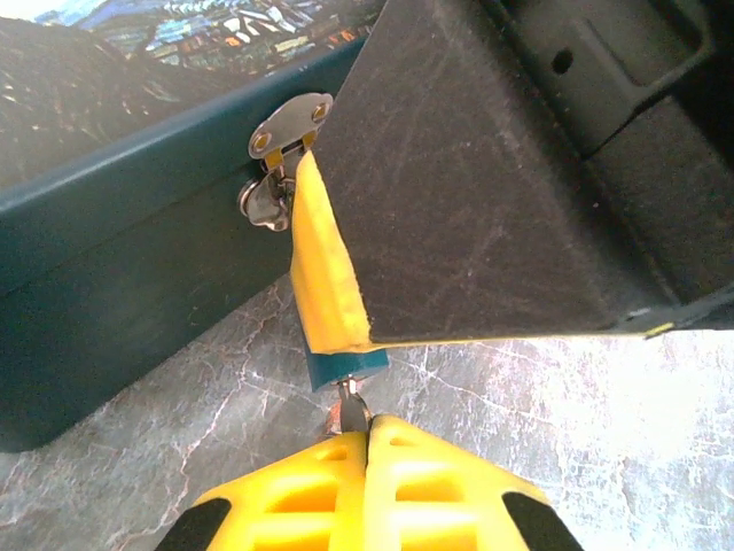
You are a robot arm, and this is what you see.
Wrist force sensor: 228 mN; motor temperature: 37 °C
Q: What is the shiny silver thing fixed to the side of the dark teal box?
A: It is a metal latch.
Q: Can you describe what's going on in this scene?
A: A dark teal box with a painted picture on top sits on a grey, marble-patterned surface. A black object with yellow edges blocks part of the view, and yellow gripper fingers come in from the bottom, close to a small teal piece with a metal tip.
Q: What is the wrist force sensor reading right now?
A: 228 mN
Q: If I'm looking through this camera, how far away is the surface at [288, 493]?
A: roughly 0.072 m
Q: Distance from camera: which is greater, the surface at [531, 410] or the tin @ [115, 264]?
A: the surface at [531, 410]
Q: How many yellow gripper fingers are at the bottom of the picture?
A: There are two yellow gripper fingers.
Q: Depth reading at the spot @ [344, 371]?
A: roughly 0.096 m
